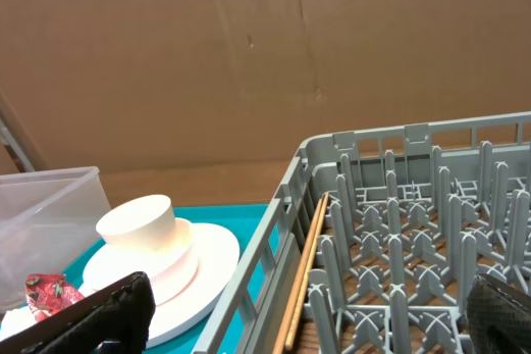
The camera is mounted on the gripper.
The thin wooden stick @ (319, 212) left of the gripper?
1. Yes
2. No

2. No

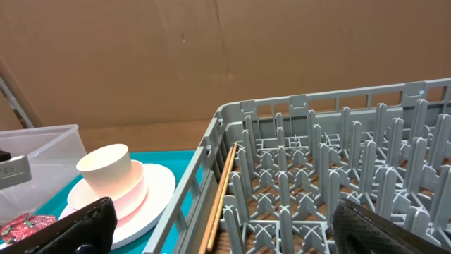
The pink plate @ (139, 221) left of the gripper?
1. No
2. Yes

2. Yes

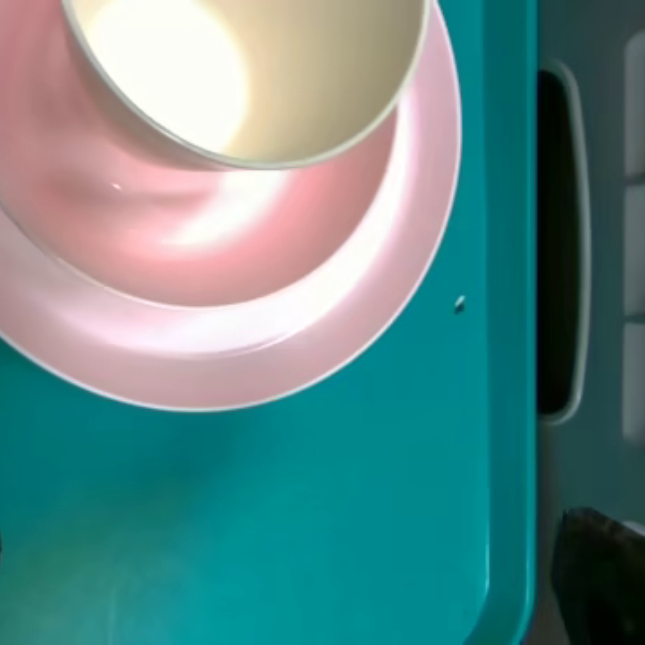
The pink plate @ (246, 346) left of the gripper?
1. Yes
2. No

1. Yes

